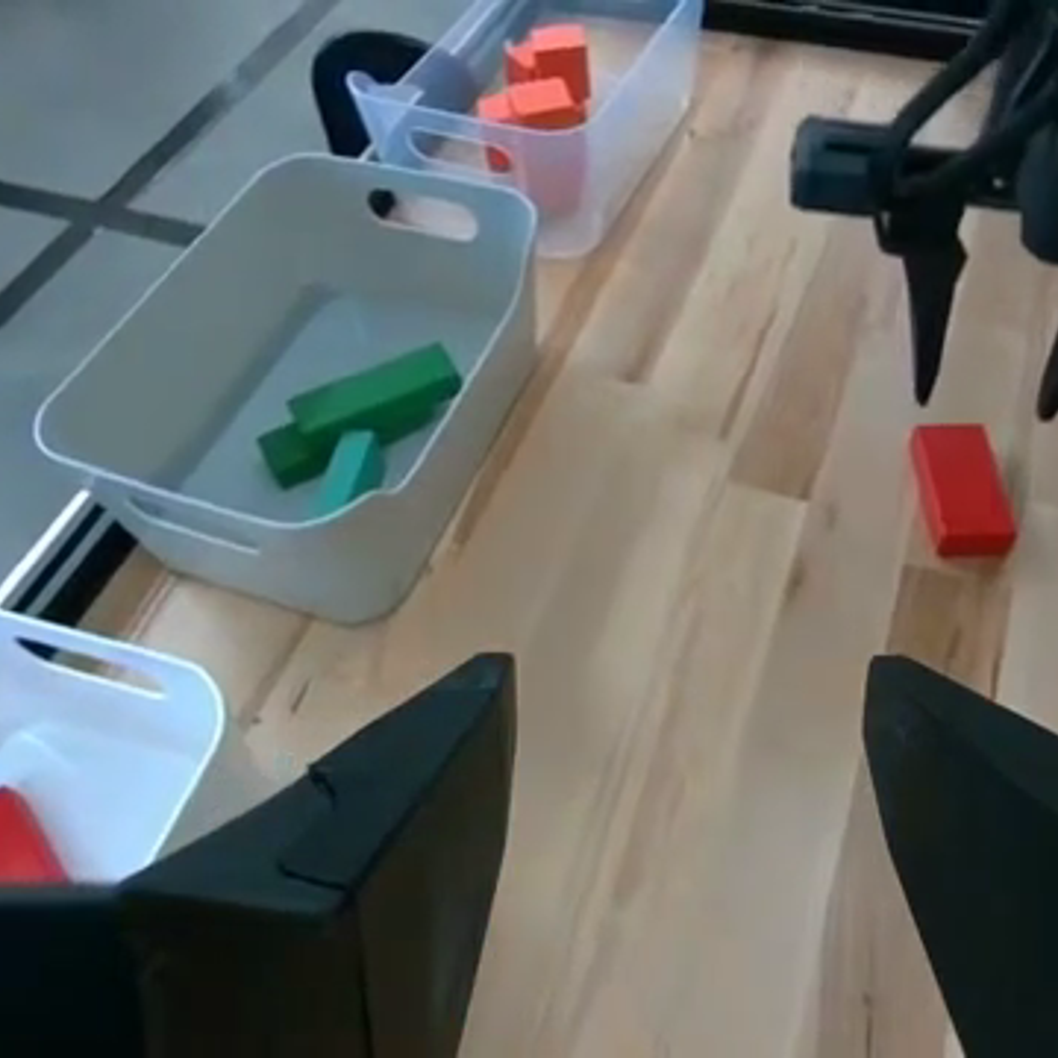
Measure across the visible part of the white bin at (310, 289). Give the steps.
Real span ≈ 15.4 cm
Edges: (163, 278), (480, 459)
Apparent span = sqrt((480 - 163)^2 + (459 - 278)^2) = 365 px
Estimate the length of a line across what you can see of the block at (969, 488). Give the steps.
Real span ≈ 3.5 cm
Edges: (920, 499), (1000, 482)
Apparent span = sqrt((1000 - 920)^2 + (499 - 482)^2) = 82 px
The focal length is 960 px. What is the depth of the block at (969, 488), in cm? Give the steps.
Depth = focal length * real span / apparent span = 960 * 3.5 / 82 = 41.0 cm
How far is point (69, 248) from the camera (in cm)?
205.7
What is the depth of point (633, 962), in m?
0.312
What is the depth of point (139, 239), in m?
2.067
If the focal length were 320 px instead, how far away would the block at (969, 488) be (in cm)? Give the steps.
Depth = focal length * real span / apparent span = 320 * 3.5 / 82 = 13.7 cm
